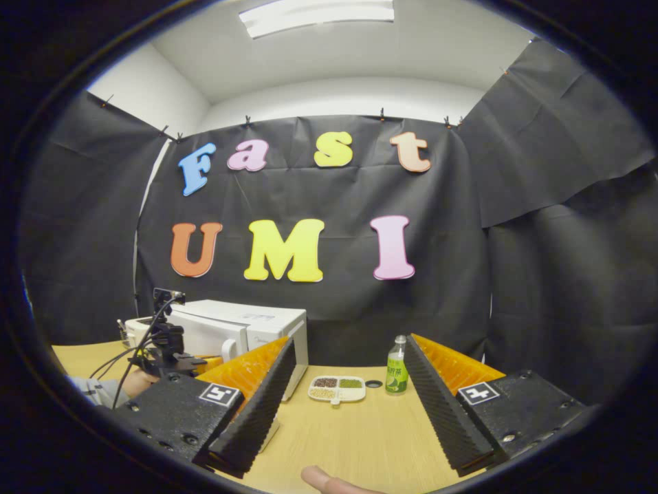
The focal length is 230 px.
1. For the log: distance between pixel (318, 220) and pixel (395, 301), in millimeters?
The distance is about 524 millimetres.
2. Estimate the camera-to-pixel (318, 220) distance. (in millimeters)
It's about 992 millimetres away.
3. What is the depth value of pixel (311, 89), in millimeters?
I'd estimate 1161 millimetres.
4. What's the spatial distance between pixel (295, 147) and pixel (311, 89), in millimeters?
Approximately 664 millimetres.
